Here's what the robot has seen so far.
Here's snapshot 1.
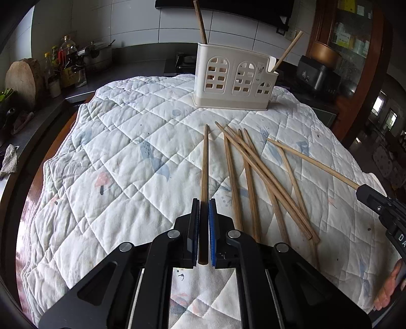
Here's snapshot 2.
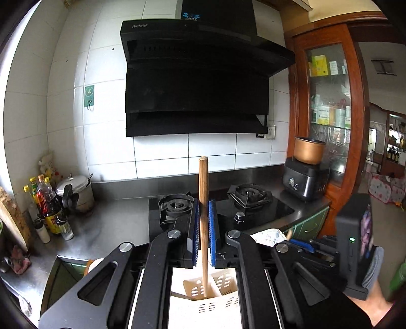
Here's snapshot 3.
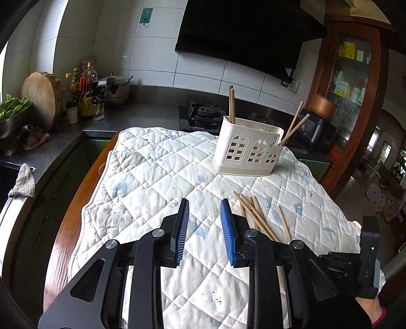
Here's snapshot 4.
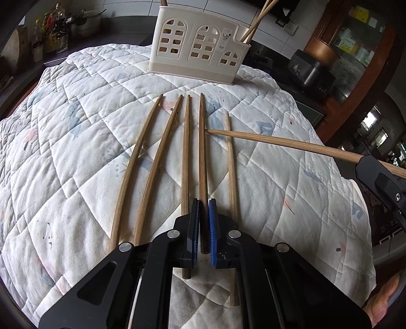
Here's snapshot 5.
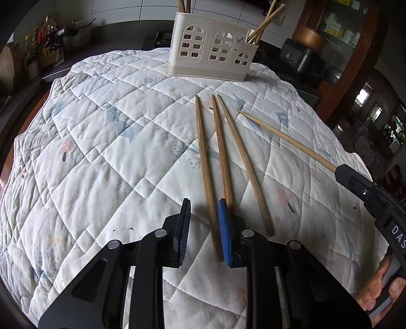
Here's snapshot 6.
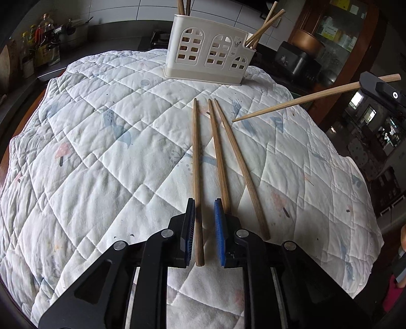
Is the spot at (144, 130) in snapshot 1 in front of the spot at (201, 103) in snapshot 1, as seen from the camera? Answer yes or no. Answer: yes
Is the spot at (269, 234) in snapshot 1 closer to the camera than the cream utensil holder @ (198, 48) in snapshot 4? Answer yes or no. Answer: yes
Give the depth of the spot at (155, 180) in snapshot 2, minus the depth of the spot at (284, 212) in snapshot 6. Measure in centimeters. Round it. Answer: 76 cm
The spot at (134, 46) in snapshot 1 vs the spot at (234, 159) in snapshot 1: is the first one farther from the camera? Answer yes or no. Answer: yes
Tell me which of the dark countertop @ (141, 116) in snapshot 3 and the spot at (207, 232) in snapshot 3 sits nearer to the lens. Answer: the spot at (207, 232) in snapshot 3
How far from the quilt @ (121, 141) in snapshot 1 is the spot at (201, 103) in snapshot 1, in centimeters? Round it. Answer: 19 cm
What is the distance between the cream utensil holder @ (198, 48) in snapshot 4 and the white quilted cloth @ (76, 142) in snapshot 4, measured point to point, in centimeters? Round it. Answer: 26 cm
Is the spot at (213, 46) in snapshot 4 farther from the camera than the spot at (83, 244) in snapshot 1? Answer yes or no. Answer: yes
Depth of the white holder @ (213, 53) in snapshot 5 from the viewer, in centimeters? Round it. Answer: 27 cm
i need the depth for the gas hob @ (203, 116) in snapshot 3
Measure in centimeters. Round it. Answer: 83 cm
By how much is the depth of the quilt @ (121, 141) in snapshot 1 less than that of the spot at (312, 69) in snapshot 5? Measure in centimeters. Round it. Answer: 44 cm
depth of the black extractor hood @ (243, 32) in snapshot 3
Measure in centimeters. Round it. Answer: 73 cm
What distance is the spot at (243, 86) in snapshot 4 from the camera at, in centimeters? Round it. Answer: 34 cm
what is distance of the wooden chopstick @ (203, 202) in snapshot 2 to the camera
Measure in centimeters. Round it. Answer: 12 cm
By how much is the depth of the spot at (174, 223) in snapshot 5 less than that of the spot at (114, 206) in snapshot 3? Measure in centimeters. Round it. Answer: 17 cm
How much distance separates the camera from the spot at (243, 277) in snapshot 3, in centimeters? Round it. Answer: 20 cm
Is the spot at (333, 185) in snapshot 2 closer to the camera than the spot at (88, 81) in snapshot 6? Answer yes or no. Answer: no
